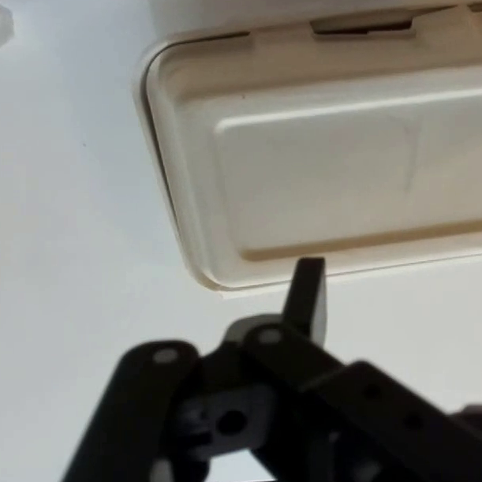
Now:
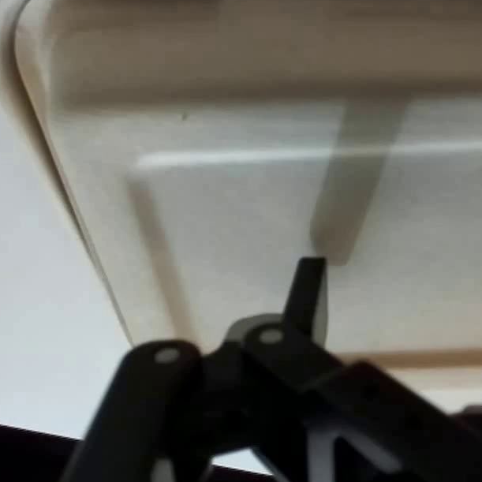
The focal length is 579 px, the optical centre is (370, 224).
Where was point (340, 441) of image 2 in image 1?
on the gripper
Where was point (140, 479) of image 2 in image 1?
on the gripper
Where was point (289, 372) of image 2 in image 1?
on the gripper
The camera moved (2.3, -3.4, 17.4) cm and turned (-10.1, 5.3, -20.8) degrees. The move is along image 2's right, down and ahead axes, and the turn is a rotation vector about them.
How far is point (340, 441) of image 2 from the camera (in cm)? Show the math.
In image 1: it moves with the camera, so can't triangulate
Estimated depth ≈ 9.3 cm
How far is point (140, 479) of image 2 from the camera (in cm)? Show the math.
In image 1: it moves with the camera, so can't triangulate
Estimated depth ≈ 8.0 cm
